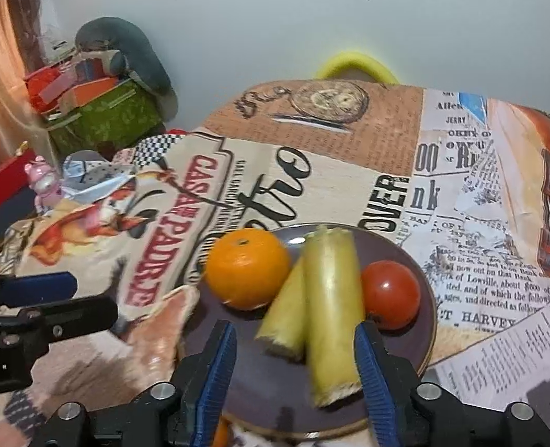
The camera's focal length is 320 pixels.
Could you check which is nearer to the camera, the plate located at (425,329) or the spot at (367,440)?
spot at (367,440)

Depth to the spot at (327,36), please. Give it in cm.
110.1

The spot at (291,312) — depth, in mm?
208

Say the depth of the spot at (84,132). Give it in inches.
48.9

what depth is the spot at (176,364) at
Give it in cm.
21.3

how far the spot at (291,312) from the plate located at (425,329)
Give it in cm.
9.4

